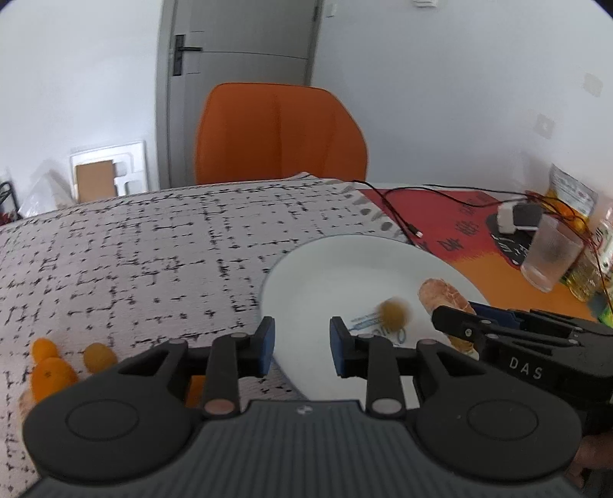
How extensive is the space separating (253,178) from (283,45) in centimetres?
118.7

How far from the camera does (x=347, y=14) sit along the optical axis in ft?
3.421

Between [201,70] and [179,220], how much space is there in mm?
1344

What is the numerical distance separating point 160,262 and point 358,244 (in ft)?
0.671

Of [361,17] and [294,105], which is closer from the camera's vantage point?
[294,105]

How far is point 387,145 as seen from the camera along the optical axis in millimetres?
1067

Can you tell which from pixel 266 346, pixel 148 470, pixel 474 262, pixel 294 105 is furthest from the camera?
pixel 294 105

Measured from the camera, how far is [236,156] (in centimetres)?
61.9

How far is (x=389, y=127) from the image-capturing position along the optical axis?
1.029m

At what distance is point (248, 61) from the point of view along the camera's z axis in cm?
128.4

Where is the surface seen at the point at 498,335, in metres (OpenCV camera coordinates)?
(0.113, 0.046, 0.132)

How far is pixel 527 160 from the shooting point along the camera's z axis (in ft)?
1.809

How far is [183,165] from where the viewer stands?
148.7 centimetres

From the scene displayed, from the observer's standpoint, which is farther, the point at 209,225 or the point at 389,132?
the point at 389,132

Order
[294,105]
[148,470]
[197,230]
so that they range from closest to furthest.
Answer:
1. [148,470]
2. [197,230]
3. [294,105]

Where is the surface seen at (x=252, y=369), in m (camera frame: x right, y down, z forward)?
(-0.018, 0.041, 0.095)

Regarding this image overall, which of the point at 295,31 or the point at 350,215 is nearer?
the point at 350,215

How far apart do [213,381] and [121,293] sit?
0.211 m

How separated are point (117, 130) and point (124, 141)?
8.2cm

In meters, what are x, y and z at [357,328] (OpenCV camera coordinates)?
(0.045, 0.061, 0.234)

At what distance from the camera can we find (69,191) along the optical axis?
117.4cm

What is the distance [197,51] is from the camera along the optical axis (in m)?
1.130

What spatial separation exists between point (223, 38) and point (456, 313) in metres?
1.627
